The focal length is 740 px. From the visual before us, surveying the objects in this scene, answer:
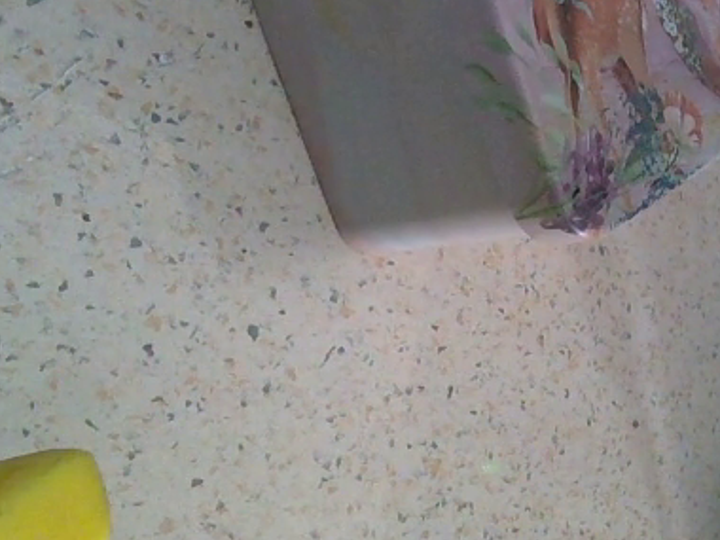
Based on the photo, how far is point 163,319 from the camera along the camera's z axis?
19.3 centimetres

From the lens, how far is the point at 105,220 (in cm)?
18.7

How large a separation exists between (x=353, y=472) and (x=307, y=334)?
1.70 inches

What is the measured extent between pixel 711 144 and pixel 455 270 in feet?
0.306

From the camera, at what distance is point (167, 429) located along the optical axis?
19.3 centimetres

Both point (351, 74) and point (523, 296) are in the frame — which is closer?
point (351, 74)

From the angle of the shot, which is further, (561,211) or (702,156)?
(702,156)

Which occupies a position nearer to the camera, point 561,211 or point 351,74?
point 561,211

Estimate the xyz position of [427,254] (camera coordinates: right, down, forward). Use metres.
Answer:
(0.022, -0.005, 0.242)

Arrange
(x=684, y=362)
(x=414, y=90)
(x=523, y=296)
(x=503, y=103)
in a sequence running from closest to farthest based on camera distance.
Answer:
(x=503, y=103) → (x=414, y=90) → (x=523, y=296) → (x=684, y=362)

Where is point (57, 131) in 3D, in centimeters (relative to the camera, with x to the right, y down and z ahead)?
(-7.0, -3.3, 18.1)

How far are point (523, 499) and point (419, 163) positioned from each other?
141 millimetres

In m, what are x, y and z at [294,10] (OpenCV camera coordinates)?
(-0.017, -0.069, 0.196)

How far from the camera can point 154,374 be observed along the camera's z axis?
0.192 m

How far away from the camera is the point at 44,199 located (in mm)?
179

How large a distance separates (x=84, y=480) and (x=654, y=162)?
0.457 ft

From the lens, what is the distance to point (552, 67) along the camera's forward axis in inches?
5.97

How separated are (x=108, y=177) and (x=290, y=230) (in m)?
0.051

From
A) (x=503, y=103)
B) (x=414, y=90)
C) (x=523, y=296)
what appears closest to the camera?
(x=503, y=103)

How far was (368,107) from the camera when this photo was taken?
18.7 centimetres

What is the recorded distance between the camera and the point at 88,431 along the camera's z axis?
0.599ft

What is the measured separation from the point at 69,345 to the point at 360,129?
8.7 cm

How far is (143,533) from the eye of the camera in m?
0.188
